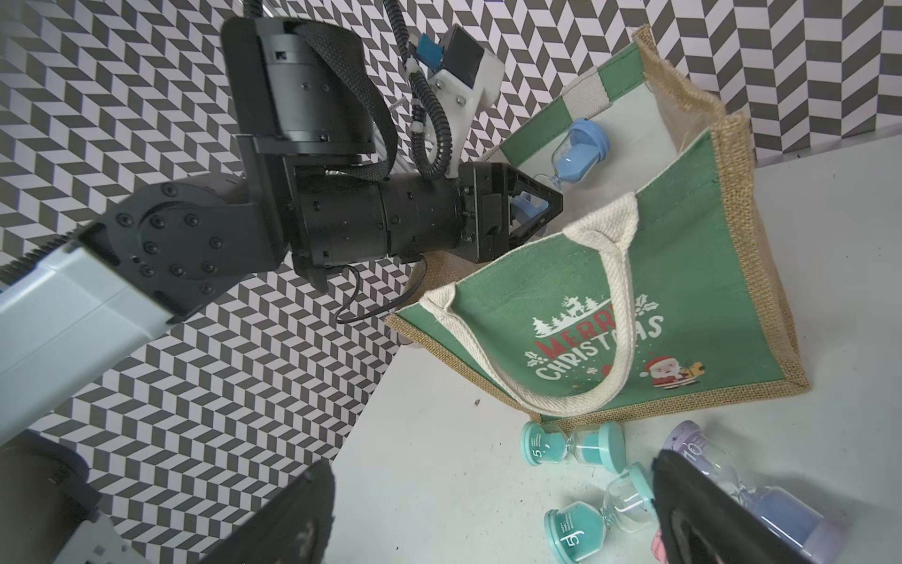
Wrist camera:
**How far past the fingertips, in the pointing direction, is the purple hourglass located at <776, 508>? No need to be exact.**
Around 7 centimeters

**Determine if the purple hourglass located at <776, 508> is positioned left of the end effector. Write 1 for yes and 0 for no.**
0

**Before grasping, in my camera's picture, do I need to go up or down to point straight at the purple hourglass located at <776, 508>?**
Down

